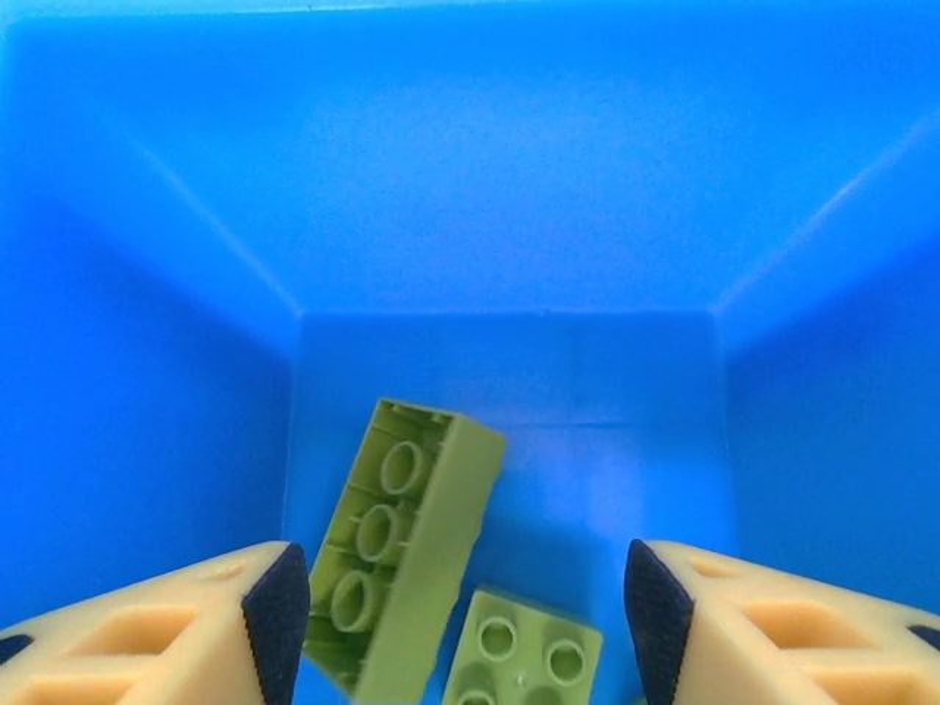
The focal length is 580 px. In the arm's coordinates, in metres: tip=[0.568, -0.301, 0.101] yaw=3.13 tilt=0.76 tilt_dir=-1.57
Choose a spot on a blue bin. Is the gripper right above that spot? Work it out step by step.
Blue bin: pixel (632, 234)
Spot straight below the gripper: (466, 559)
Error right in the picture ≈ 0.038 m
Error up in the picture ≈ 0.071 m
Picture right, in the arm's axes = (cos(yaw), sin(yaw)) = (cos(3.13), sin(3.13)) = (-1.000, 0.012)
Picture up, in the arm's axes = (-sin(yaw), cos(yaw)) = (-0.012, -1.000)
Move = error right * picture right + error up * picture up = 0.038 * (-1.000, 0.012) + 0.071 * (-0.012, -1.000) = (-0.039, -0.071) m
Target = tip + move = (0.568, -0.301) + (-0.039, -0.071) = (0.529, -0.372) m
Length of the move = sqrt((-0.039)^2 + (-0.071)^2) = 0.081 m
Lined up (within 0.02 m)? 0.081 >= 0.02, so no
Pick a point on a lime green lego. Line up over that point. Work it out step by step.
Lime green lego: pixel (392, 557)
Spot straight below the gripper: (466, 559)
Error right in the picture ≈ -0.017 m
Error up in the picture ≈ 0.001 m
Picture right, in the arm's axes = (cos(yaw), sin(yaw)) = (cos(3.13), sin(3.13)) = (-1.000, 0.012)
Picture up, in the arm's axes = (-sin(yaw), cos(yaw)) = (-0.012, -1.000)
Move = error right * picture right + error up * picture up = -0.017 * (-1.000, 0.012) + 0.001 * (-0.012, -1.000) = (0.017, -0.001) m
Target = tip + move = (0.568, -0.301) + (0.017, -0.001) = (0.585, -0.302) m
Length of the move = sqrt(0.017^2 + (-0.001)^2) = 0.017 m
Lined up to begin with (within 0.02 m)? 0.017 < 0.02, so yes
